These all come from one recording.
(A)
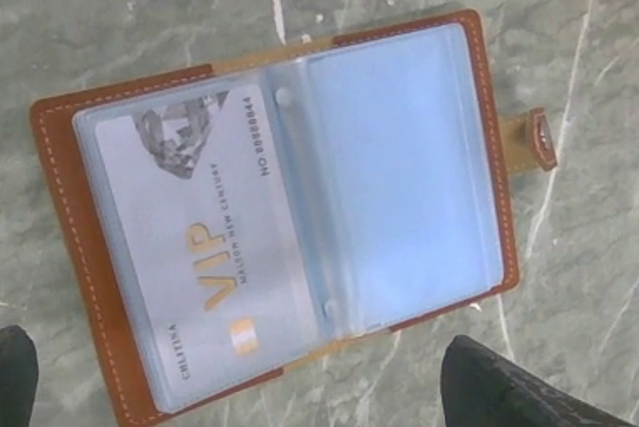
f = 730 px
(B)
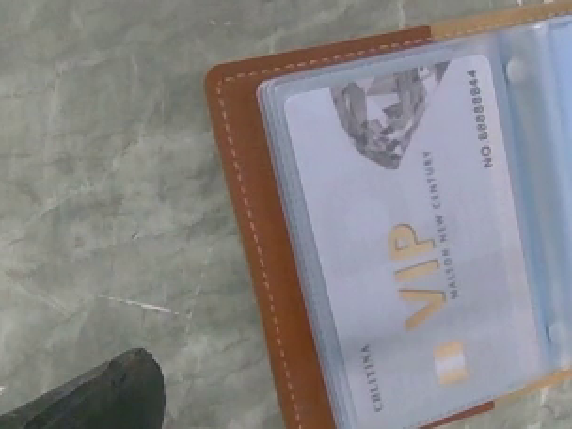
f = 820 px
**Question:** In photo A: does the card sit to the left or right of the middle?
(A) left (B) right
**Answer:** (A)

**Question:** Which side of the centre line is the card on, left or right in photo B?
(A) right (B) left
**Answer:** (A)

